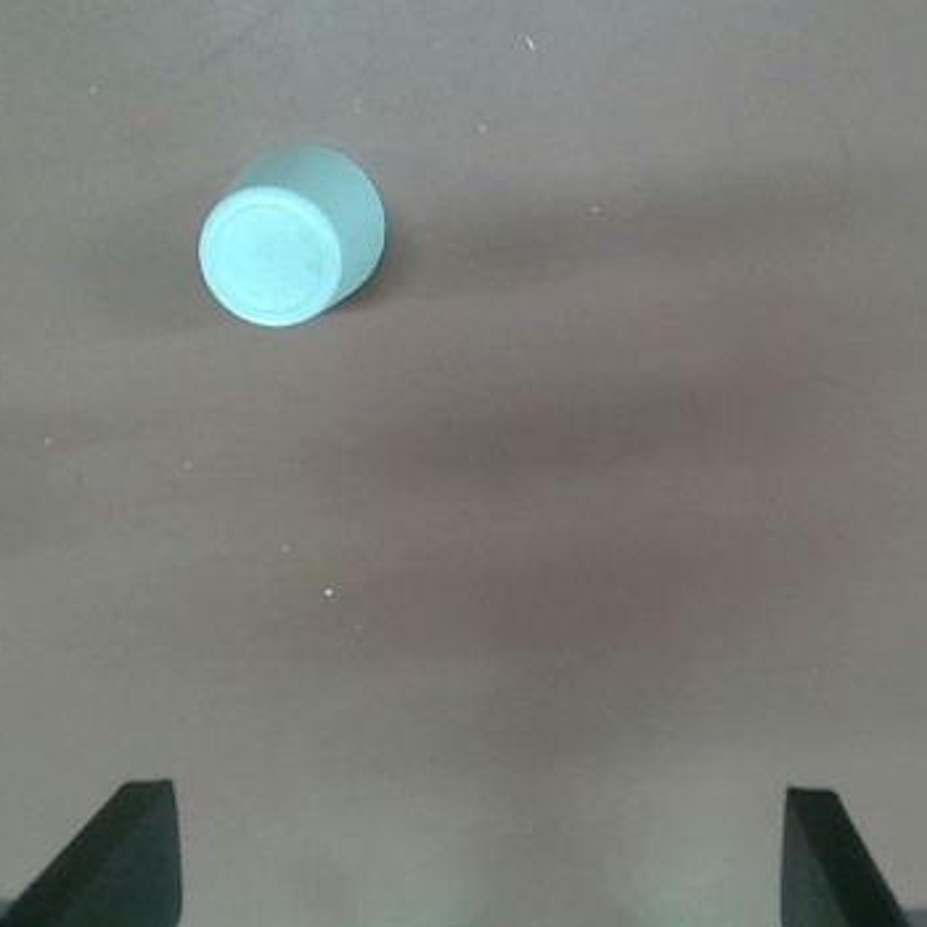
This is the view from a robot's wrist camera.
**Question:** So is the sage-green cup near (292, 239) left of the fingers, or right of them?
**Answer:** Left.

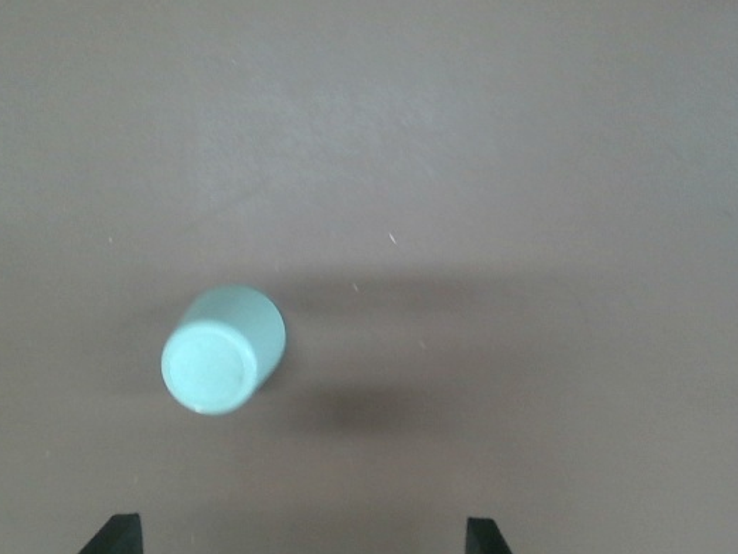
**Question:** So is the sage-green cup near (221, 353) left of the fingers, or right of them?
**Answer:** Left.

